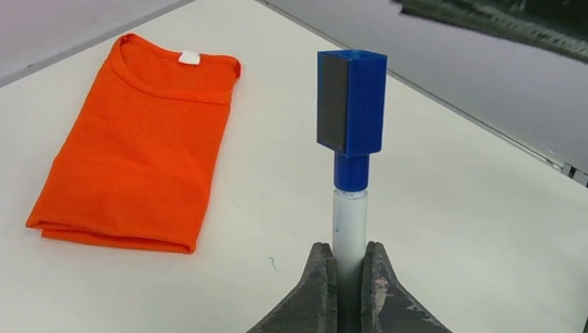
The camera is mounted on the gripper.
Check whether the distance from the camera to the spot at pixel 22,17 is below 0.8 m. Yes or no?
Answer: Yes.
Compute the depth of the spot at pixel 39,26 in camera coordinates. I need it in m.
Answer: I'd say 0.636 m.
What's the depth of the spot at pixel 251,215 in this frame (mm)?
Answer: Looks like 513 mm.
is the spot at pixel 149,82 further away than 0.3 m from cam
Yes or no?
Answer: Yes.
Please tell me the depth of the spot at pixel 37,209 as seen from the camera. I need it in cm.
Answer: It's 46.7 cm away.
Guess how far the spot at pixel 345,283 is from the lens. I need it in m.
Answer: Depth: 0.106 m.
